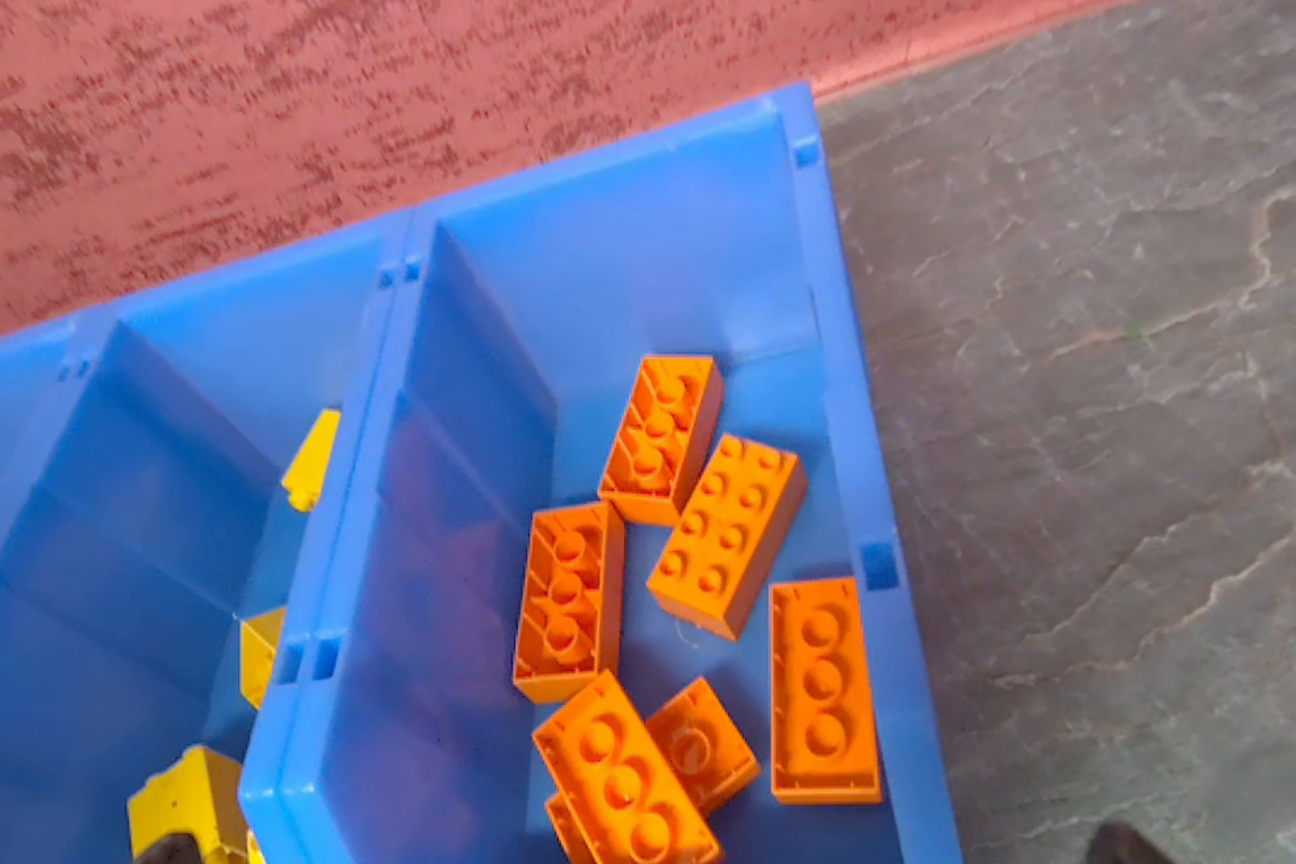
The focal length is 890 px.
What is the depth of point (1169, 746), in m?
0.25
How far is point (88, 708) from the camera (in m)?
0.32
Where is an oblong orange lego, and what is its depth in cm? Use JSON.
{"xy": [676, 400], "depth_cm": 35.5}
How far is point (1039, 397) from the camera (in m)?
0.33
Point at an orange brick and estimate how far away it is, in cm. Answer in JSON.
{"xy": [640, 822], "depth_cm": 26.2}
